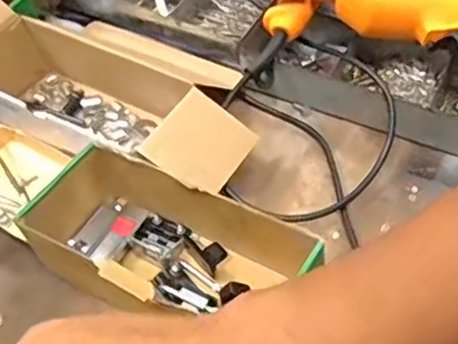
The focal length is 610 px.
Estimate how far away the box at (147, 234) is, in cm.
50.1
